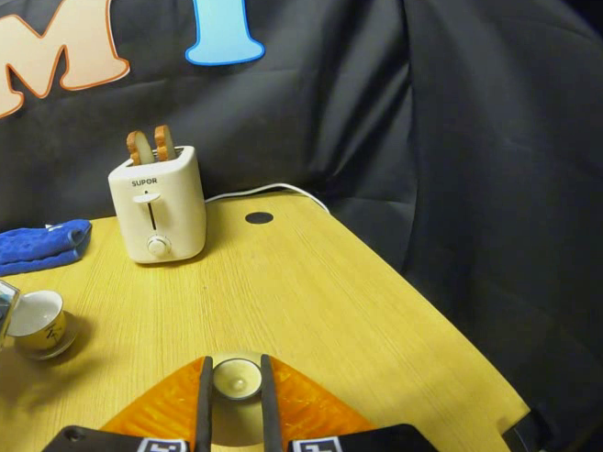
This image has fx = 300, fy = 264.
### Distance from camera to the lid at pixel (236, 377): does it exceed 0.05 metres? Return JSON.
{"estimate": true}

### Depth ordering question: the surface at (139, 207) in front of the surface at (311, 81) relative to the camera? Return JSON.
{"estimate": true}

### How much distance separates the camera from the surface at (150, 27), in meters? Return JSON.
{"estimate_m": 0.427}

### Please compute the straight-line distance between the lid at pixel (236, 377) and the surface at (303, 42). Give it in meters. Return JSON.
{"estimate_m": 0.667}

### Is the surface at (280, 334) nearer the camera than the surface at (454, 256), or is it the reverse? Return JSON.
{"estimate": "surface at (280, 334)"}

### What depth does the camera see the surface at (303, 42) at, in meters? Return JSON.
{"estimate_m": 0.522}

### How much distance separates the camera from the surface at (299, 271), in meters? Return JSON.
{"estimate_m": 0.394}

